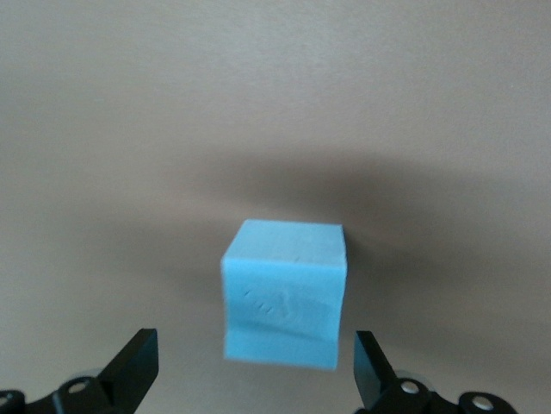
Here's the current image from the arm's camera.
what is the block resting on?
a plain greyish surface

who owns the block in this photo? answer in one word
unknown

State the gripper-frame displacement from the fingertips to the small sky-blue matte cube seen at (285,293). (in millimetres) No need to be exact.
About 14 mm right, 25 mm up and 8 mm back.

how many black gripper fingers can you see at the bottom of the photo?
there are two black gripper fingers.

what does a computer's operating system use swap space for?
extra memory when ram runs low

